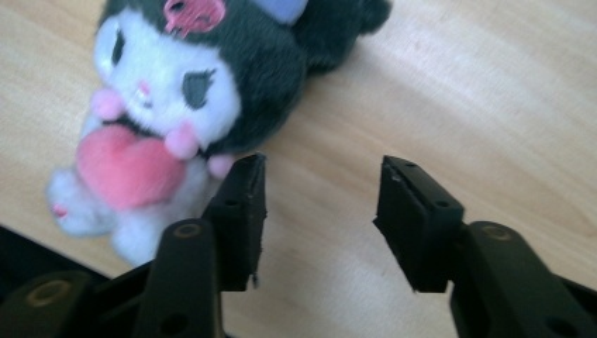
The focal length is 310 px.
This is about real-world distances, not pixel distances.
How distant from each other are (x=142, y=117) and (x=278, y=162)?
62mm

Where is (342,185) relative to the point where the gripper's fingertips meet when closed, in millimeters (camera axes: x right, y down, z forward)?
(12, 1, 31)

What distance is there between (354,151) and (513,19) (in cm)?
9.2

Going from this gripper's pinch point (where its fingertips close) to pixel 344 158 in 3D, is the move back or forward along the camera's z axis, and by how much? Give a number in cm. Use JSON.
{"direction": "forward", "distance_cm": 2.9}

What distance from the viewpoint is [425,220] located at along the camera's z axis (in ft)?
0.239

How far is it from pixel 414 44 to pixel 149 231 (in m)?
0.130

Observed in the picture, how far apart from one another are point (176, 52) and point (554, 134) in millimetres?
164

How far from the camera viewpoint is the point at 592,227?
0.147 m

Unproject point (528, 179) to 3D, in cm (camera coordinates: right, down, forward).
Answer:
(10.9, 0.5, 14.4)

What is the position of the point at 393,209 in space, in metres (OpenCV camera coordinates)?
(0.029, 0.012, 0.091)

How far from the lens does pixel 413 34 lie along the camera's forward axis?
0.135 m

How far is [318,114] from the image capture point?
13.9cm

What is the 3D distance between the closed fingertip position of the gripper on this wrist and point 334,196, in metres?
0.033

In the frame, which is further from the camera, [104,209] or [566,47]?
[566,47]

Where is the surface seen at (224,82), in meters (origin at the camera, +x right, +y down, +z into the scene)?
(-0.021, -0.025, 0.089)

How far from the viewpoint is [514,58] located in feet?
0.451

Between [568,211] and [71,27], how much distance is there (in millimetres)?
244

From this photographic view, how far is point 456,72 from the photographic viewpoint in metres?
0.138

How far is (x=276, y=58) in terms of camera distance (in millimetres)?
93

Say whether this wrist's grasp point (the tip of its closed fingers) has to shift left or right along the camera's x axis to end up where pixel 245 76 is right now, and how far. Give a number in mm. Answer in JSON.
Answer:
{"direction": "left", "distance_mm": 24}

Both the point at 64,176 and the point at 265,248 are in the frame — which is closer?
the point at 64,176

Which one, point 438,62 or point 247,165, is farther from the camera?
point 438,62

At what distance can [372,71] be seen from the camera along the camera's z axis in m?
0.137

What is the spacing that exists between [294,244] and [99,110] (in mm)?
96

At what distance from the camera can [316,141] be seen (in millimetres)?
140
